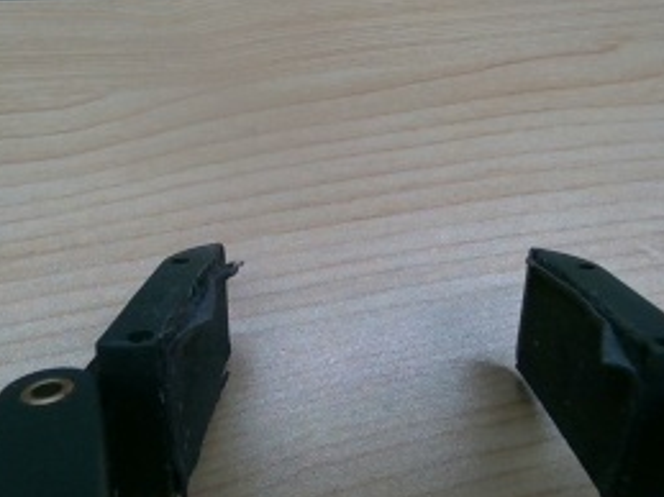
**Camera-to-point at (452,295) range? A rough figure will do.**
119 mm

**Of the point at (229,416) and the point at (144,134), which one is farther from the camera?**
the point at (144,134)

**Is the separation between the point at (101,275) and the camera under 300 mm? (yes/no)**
yes

